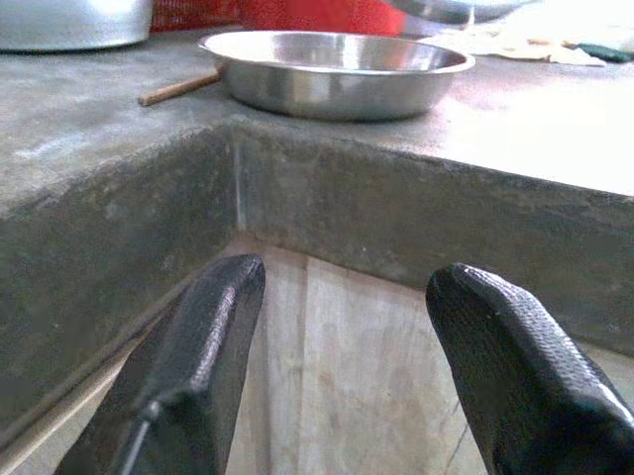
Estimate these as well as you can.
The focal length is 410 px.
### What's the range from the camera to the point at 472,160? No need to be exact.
18 cm

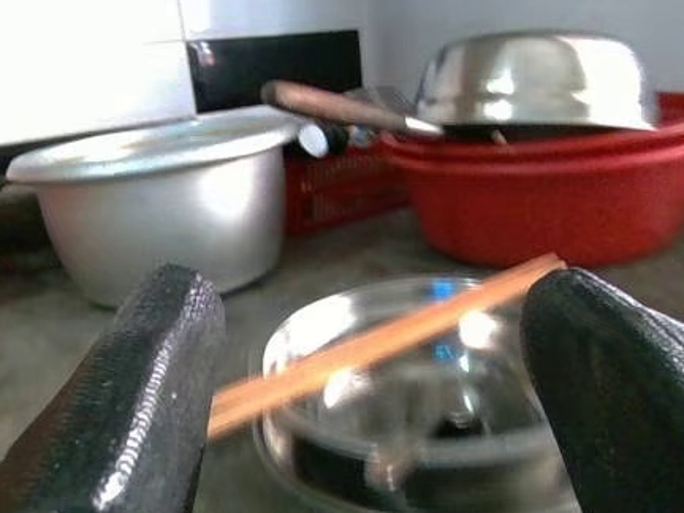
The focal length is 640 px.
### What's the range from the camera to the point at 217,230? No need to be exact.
48 cm

